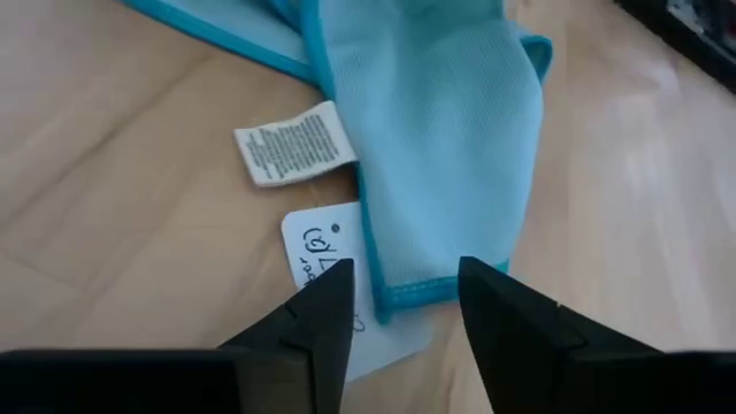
Q: I need to line up with the tags at pixel <293, 142>. How far sideways?
A: 3.4 cm to the left
Q: How far forward along the approach axis does the tags at pixel <293, 142> sit relative to the gripper's fingertips?
A: Roughly 2.1 cm
Q: In the gripper's frame of reference, is the tags at pixel <293, 142> up or down from the jaws' axis, and how much?
A: 3.4 cm up
